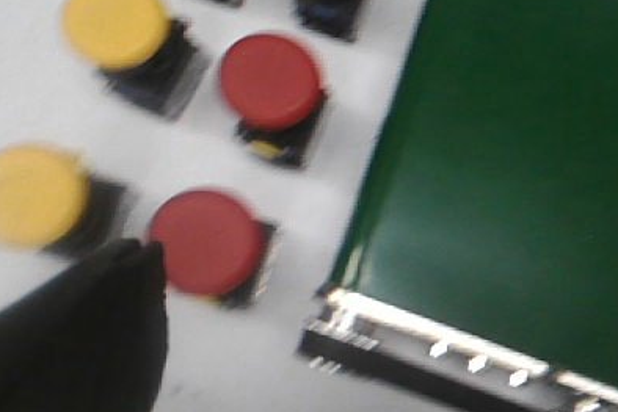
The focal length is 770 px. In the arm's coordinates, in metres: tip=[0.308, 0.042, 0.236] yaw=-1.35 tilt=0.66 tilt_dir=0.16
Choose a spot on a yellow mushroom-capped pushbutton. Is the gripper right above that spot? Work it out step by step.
Yellow mushroom-capped pushbutton: at (116, 21)
Spot straight below the gripper: (384, 341)
Offset right in the image ≈ -0.103 m
Offset up in the image ≈ 0.110 m
Image right, in the arm's axes = (cos(yaw), sin(yaw)) = (cos(-1.35), sin(-1.35)) = (0.219, -0.976)
Image up, in the arm's axes = (-sin(yaw), cos(yaw)) = (0.976, 0.219)
Move = offset right · image right + offset up · image up = -0.103 · (0.219, -0.976) + 0.110 · (0.976, 0.219) = (0.085, 0.125) m
Goal = tip + move = (0.308, 0.042) + (0.085, 0.125) = (0.393, 0.167) m
Length of the move = √(0.085² + 0.125²) = 0.151 m
Lined up (within 0.02 m)? 0.151 ≥ 0.02, so no
